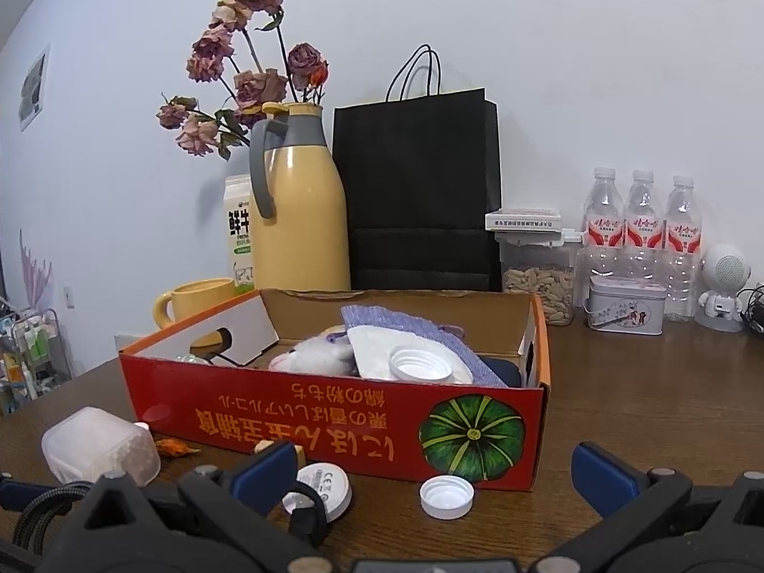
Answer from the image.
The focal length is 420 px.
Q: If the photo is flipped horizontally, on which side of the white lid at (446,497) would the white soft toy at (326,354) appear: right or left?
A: right
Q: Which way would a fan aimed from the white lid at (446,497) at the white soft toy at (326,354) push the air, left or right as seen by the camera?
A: left
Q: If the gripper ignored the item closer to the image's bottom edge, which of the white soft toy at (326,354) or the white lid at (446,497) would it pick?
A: the white soft toy
